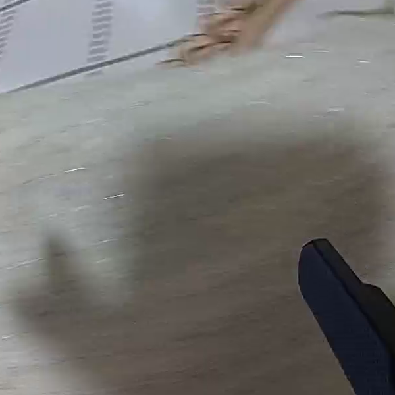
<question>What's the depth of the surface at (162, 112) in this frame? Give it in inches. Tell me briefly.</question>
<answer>The camera sees the surface at (162, 112) at a depth of 7.3 in.</answer>
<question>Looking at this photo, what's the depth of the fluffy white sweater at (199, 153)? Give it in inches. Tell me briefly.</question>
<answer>The fluffy white sweater at (199, 153) lies at roughly 7.3 in from the camera.</answer>
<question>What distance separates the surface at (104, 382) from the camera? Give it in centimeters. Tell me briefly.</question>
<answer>Looking through the camera, the surface at (104, 382) is about 17.7 cm away.</answer>
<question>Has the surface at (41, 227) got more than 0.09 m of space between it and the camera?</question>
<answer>yes</answer>
